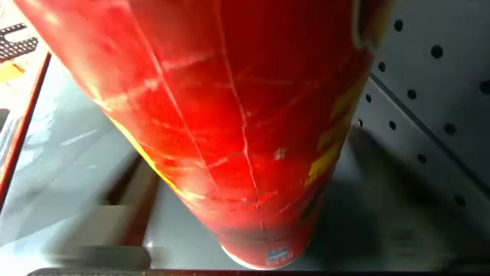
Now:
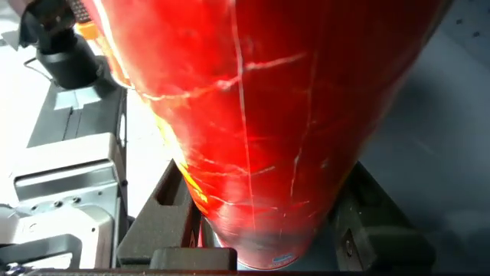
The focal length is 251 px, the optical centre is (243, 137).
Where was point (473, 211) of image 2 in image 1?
out of view
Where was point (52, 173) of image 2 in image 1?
out of view
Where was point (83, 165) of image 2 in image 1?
out of view
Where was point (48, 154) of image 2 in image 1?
out of view
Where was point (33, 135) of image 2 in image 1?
out of view
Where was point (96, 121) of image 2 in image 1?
out of view
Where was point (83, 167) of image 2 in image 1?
out of view
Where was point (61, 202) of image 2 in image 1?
out of view
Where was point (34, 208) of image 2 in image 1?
out of view
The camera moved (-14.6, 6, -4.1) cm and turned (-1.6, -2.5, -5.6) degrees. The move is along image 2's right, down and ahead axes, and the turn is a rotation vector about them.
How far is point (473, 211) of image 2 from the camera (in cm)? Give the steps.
Same point in image 1: out of view, so can't triangulate
Depth by eye ~ 18.1 cm
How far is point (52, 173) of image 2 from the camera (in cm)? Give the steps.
Same point in image 1: out of view, so can't triangulate
Depth by eye ~ 35.9 cm
